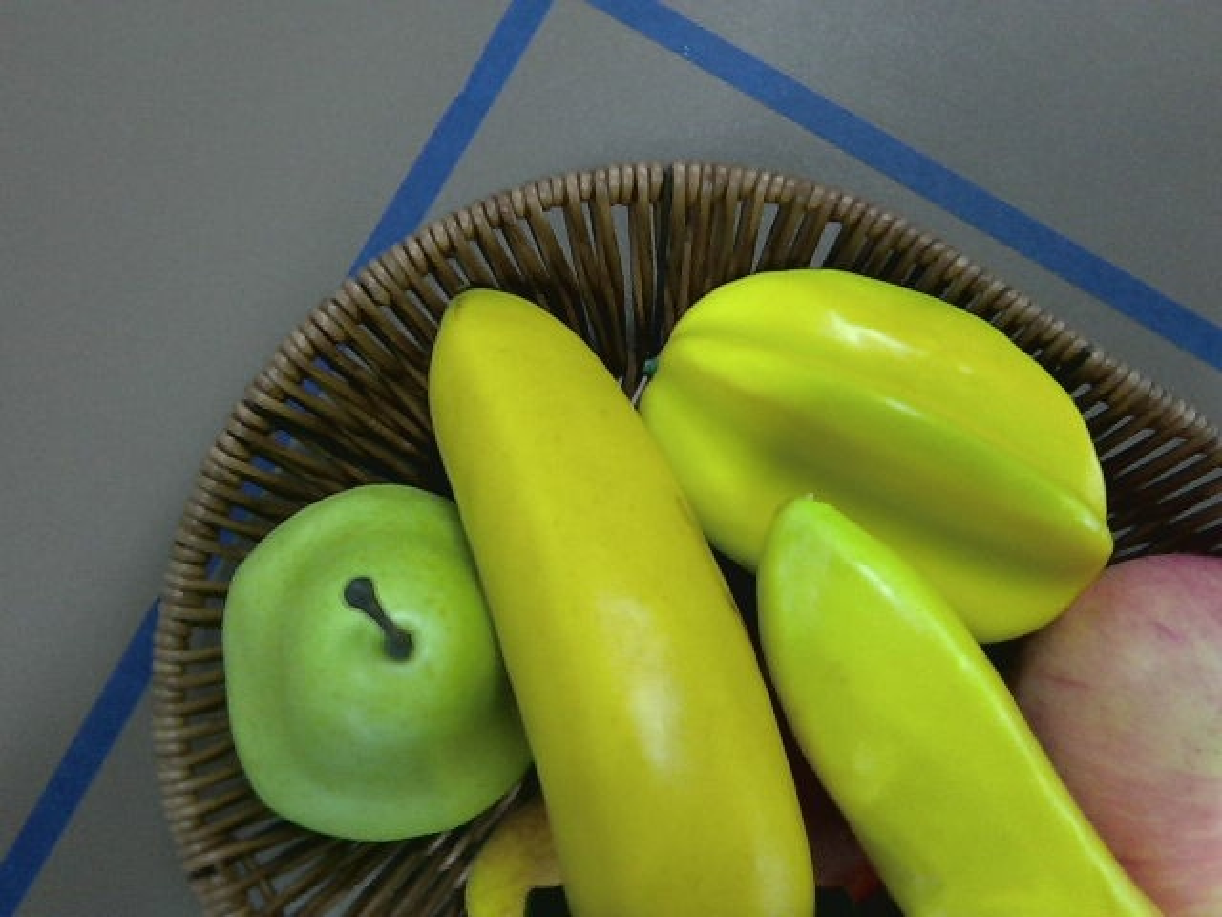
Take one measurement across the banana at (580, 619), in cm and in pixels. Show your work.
Physical size ≈ 4.1 cm
Edges: (500, 642), (723, 579)
Apparent size = sqrt((723 - 500)^2 + (642 - 579)^2) = 232 px
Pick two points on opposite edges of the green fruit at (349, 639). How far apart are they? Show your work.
Physical size ≈ 6.9 cm
Edges: (310, 507), (407, 835)
Apparent size = sqrt((407 - 310)^2 + (835 - 507)^2) = 342 px
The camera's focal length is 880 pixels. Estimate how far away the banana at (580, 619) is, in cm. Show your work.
Depth = focal length * physical size / apparent size = 880 * 4.1 / 232 = 15.6 cm
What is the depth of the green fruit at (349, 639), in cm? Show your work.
Depth = focal length * physical size / apparent size = 880 * 6.9 / 342 = 17.8 cm
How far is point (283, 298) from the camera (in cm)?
24.0
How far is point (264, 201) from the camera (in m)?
0.24
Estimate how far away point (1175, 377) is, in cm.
24.0
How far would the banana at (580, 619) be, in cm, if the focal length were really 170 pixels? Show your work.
Depth = focal length * physical size / apparent size = 170 * 4.1 / 232 = 3.0 cm
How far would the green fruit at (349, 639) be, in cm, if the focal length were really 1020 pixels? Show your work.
Depth = focal length * physical size / apparent size = 1020 * 6.9 / 342 = 20.6 cm
